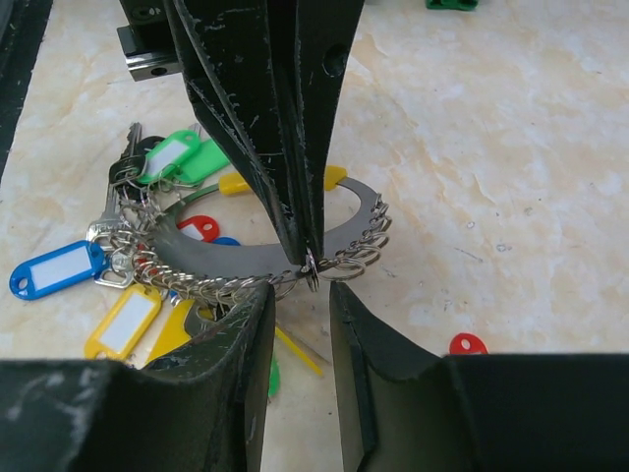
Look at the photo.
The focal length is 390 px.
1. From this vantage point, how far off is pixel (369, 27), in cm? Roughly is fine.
Approx. 33 cm.
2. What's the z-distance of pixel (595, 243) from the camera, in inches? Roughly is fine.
Approx. 10 in.
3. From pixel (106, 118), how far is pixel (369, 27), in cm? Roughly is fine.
Approx. 22 cm.
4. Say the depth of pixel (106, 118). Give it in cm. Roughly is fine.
Approx. 26 cm.
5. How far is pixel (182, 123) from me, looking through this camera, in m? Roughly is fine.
Approx. 0.26 m.
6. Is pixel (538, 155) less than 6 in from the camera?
No.
